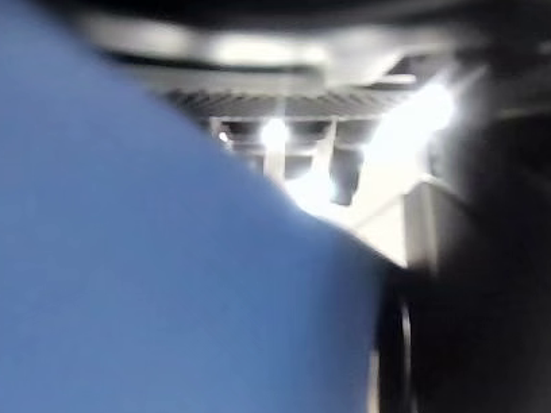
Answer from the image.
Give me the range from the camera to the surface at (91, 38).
roughly 4.5 centimetres
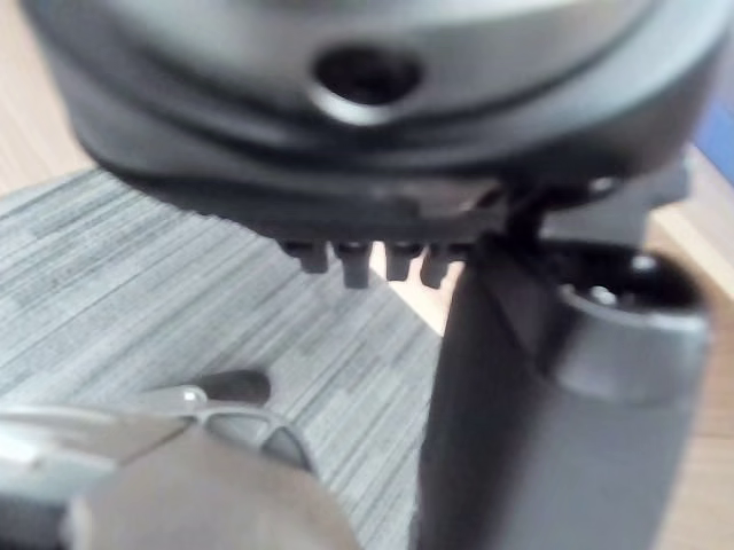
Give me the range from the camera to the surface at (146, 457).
roughly 12.5 centimetres
